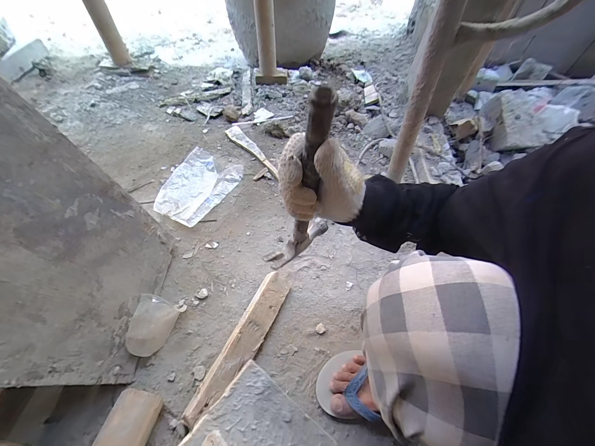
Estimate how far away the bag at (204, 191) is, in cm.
73.5
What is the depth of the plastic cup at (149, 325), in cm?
48.6
